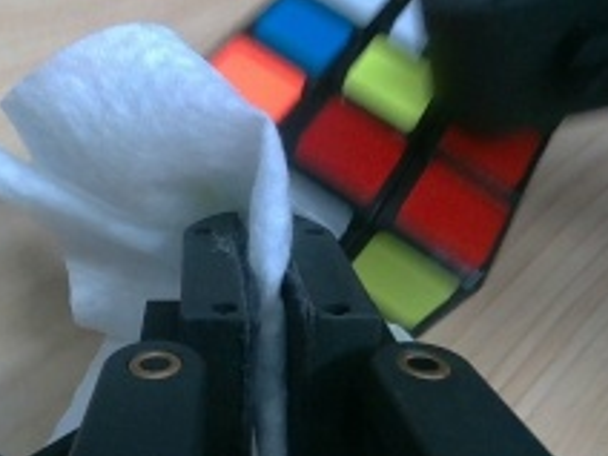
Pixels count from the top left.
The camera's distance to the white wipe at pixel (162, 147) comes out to 8.1 cm.
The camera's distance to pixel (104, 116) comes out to 8.0 cm.
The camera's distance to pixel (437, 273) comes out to 10.1 cm.
